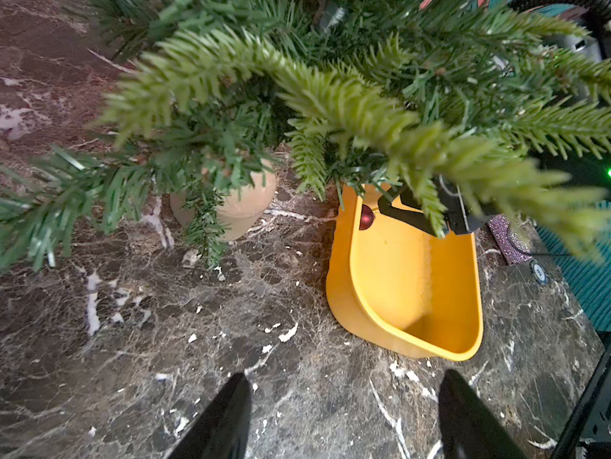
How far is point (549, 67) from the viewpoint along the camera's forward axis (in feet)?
0.411

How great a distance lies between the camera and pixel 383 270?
0.390 meters

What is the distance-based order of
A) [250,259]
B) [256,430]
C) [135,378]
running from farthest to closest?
[250,259]
[256,430]
[135,378]

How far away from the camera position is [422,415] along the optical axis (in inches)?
13.47

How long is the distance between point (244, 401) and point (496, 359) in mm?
430

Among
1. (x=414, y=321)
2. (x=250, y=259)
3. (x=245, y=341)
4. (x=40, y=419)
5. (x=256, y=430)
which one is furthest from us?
(x=414, y=321)

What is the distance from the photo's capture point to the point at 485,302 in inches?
17.96

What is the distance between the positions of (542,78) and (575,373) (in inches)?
21.53

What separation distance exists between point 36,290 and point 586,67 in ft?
1.072

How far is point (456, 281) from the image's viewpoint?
377 millimetres

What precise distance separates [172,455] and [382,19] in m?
0.125

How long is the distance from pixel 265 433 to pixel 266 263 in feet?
0.408

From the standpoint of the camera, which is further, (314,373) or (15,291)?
(314,373)

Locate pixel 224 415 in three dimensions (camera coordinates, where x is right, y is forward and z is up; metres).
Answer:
(-0.017, 0.082, -0.038)

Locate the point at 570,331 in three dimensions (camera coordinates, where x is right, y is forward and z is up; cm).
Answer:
(43.5, 53.1, -15.6)

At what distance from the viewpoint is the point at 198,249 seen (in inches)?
11.91

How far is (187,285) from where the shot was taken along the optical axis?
0.951 ft

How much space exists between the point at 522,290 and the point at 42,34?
0.653 m

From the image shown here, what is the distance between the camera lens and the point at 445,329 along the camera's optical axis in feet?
1.183

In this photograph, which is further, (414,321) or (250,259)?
(414,321)

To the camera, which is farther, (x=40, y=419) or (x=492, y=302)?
(x=492, y=302)

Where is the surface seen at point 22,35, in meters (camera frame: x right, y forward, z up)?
(-0.237, 0.304, 0.155)

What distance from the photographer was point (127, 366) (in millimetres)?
253
